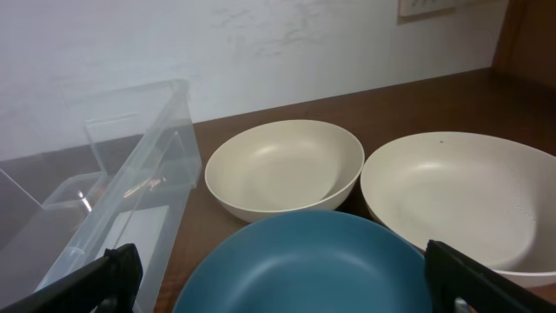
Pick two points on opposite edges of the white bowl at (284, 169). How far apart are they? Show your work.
True size: about 19.9 cm
Edge pixels: (206, 180), (364, 156)
Apparent size = sqrt((364 - 206)^2 + (180 - 156)^2) = 160 px
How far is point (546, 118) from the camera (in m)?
0.431
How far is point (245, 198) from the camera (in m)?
0.380
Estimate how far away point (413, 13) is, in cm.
54.3
